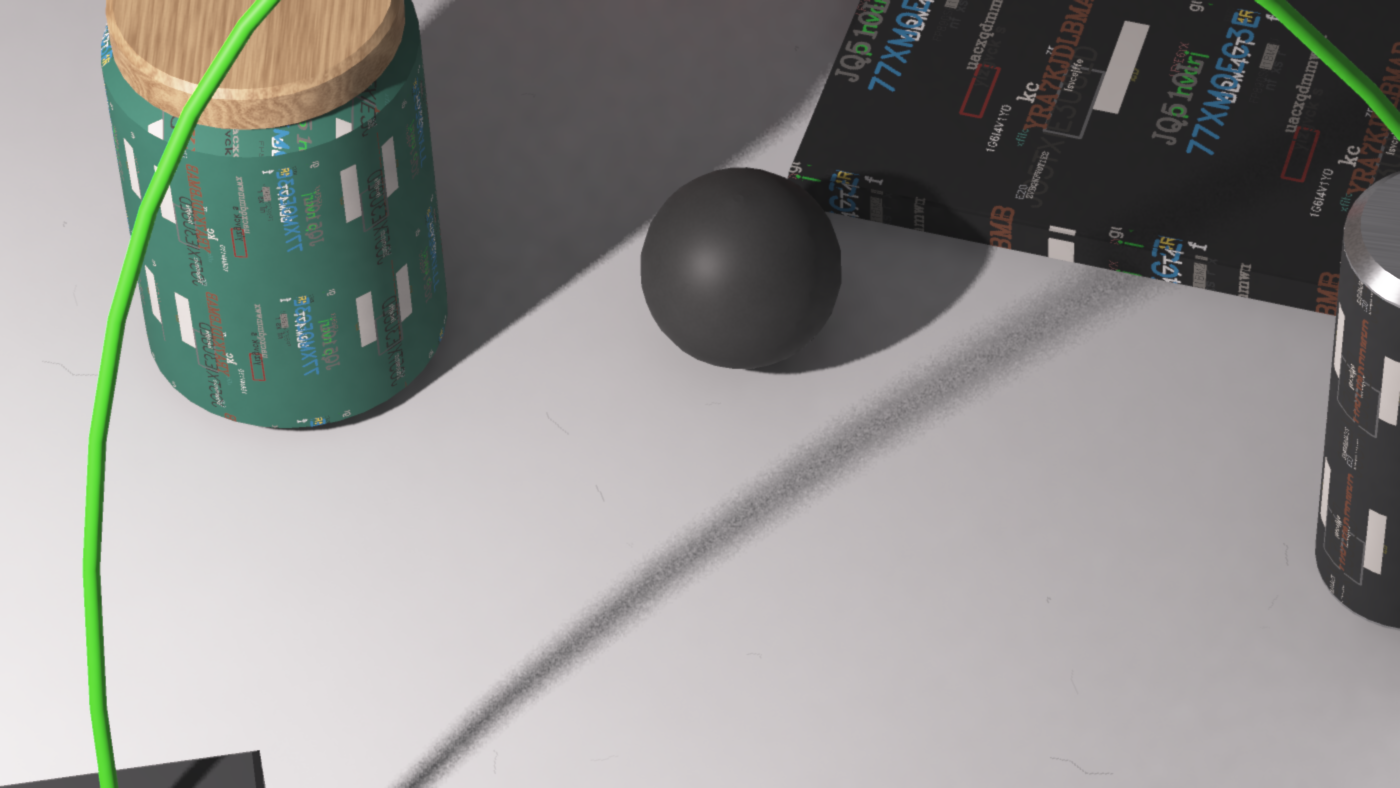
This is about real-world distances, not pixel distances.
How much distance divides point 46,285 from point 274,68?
0.542ft

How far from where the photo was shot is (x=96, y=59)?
1540 mm

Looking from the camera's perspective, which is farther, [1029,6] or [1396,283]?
[1029,6]

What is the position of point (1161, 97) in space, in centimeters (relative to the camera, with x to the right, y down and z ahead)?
(13.5, -8.7, 149.8)

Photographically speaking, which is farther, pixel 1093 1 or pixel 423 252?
pixel 1093 1

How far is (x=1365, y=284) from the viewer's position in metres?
1.29

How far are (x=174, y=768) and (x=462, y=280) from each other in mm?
230

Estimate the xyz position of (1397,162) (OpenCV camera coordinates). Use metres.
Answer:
(0.202, -0.067, 1.477)

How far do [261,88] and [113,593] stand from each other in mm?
156

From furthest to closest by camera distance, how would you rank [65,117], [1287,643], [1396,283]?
[65,117]
[1287,643]
[1396,283]

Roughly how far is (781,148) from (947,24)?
0.06 m

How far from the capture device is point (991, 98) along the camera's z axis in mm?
1500

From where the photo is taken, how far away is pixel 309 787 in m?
1.36

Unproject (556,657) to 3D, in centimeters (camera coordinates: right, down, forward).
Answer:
(-3.9, 7.1, 138.2)

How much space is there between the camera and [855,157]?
148.6 centimetres

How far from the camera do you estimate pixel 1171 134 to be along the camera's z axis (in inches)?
58.57

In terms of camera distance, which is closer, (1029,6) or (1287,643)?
(1287,643)

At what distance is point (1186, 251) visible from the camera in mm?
1457

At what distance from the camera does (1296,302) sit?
1456 millimetres

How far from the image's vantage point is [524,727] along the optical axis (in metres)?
1.37

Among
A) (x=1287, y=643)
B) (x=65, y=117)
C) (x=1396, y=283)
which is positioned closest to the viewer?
(x=1396, y=283)

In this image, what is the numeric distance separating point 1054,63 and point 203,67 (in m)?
0.29

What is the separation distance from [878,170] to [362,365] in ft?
0.55
